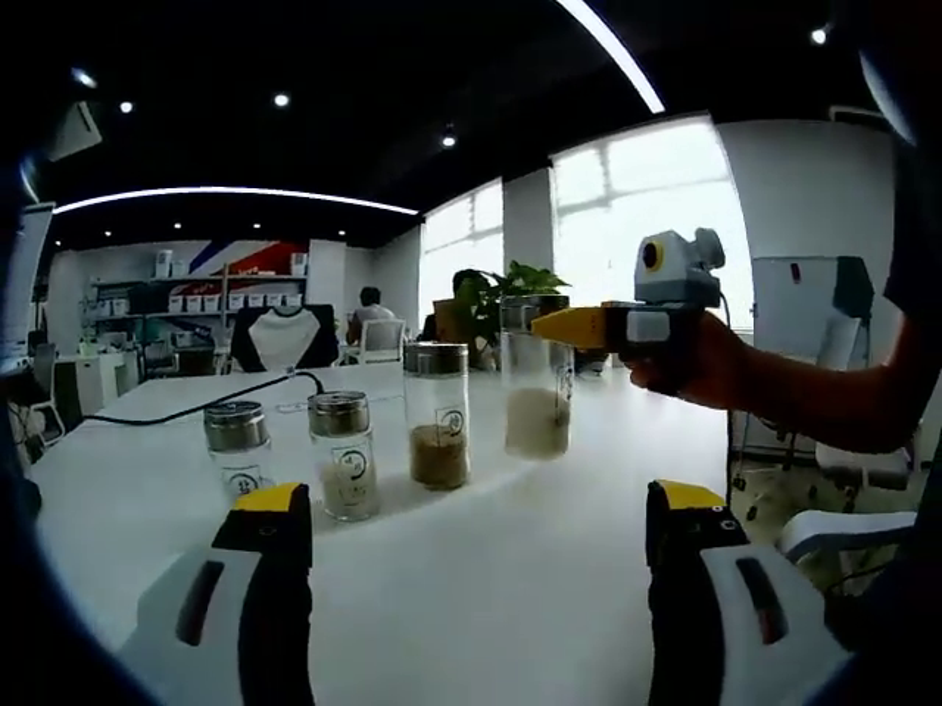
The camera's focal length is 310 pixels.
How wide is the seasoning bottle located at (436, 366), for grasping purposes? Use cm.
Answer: around 4.9 cm
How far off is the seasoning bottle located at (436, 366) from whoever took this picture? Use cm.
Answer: around 23.4 cm
